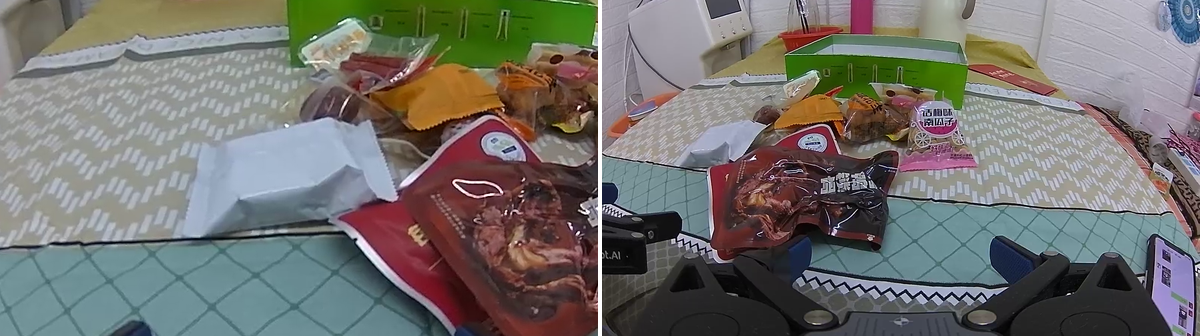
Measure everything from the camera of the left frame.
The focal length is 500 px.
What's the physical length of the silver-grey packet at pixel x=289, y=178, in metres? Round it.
0.10
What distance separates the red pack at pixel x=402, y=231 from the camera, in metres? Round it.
0.21
